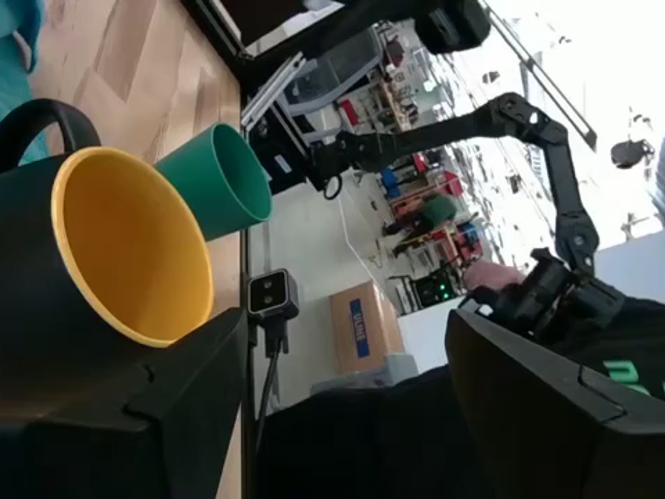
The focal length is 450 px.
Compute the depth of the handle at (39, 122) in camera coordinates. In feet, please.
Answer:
The camera sees the handle at (39, 122) at a depth of 0.7 feet.
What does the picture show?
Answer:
A tilted view past dark gripper jaws shows a black mug with a yellow inside and a green cup on a wooden surface, with a black jointed arm and a cluttered workspace beyond.
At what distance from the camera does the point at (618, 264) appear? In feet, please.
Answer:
The scene depth at the point at (618, 264) is 10.3 feet.
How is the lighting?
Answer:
The room is brightly lit, with the upper right washed out and the gripper jaws in the foreground very dark.
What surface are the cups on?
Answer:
A light wooden tabletop.
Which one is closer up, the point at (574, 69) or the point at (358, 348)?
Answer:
For the point at (574, 69) versus the point at (358, 348), closer to the camera is the point at (358, 348).
